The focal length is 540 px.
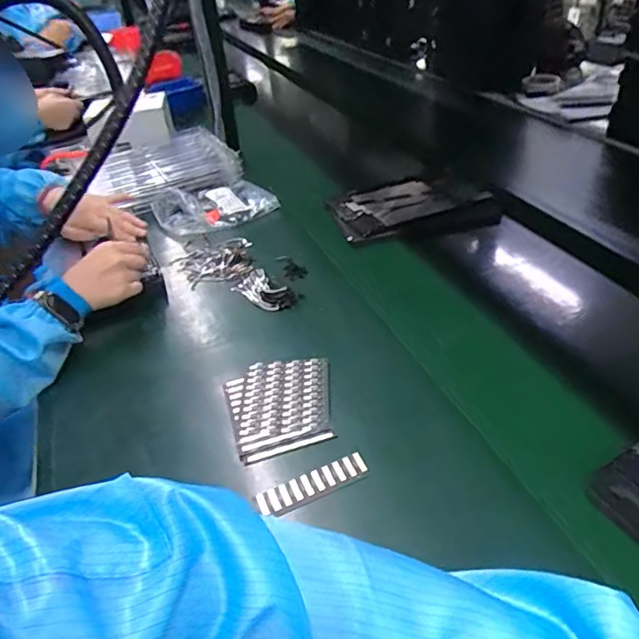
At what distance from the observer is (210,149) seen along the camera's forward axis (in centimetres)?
101.7

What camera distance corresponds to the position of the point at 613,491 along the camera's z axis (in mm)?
412

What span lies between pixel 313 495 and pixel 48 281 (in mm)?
402

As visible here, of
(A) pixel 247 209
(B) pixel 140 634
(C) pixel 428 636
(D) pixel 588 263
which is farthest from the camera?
(A) pixel 247 209

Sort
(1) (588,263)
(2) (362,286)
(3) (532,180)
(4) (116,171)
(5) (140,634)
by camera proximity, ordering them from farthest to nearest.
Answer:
(3) (532,180), (4) (116,171), (1) (588,263), (2) (362,286), (5) (140,634)

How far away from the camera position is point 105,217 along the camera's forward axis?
30.80 inches

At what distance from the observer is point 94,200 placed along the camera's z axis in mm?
777

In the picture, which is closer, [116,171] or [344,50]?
[116,171]

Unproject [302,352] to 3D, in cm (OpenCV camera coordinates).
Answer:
(-1.9, 3.7, 60.8)

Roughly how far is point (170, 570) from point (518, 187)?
1145 millimetres

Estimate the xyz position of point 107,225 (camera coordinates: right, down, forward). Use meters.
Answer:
(-0.311, -0.137, 0.793)

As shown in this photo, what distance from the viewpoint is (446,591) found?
0.953 ft

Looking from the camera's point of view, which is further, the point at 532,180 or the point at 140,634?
the point at 532,180

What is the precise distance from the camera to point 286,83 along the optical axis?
5.455 ft

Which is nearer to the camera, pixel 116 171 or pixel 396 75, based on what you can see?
pixel 116 171

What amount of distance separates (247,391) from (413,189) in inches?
20.05

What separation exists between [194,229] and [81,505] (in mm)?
628

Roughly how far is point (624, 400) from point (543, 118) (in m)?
0.73

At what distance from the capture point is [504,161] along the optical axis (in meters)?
1.24

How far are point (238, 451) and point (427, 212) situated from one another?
523mm

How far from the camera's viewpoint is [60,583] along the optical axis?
0.738 ft

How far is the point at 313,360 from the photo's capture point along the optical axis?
583 millimetres

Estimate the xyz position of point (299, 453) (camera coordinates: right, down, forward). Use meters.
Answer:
(-0.018, 0.122, 0.493)
